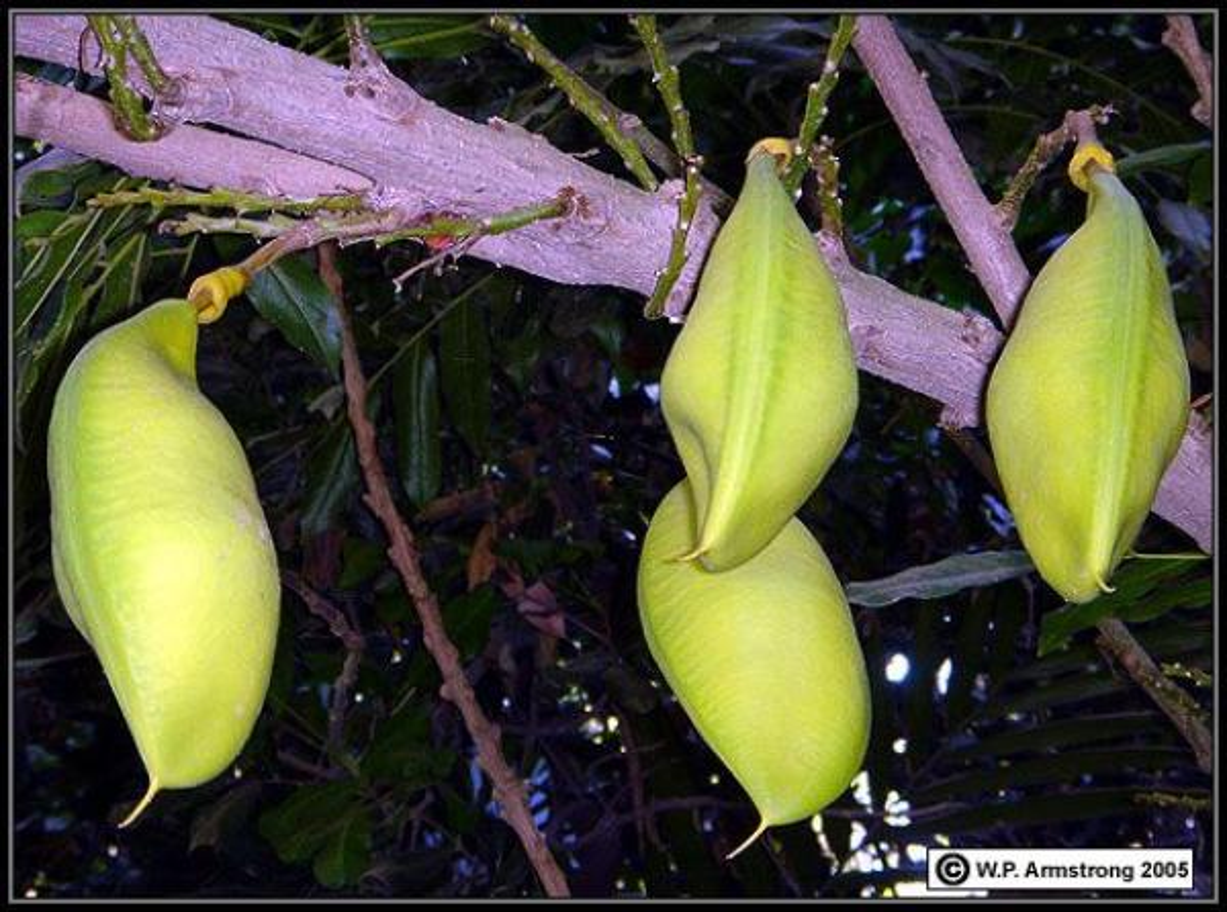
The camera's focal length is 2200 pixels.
Input: Give me a length estimate for the large green seed pod located at (162, 546). Give it in mm.
Output: 126 mm
Input: Please work out how wide the large green seed pod located at (162, 546) is. Give it in mm.
Output: 57 mm
Input: Any idea how wide the green twig located at (684, 152) is? Give it in mm.
Output: 6 mm
Input: Is the thick gray branch located at (549, 254) small enough across to fit a 16 mm opening? Return a boolean.
Output: false
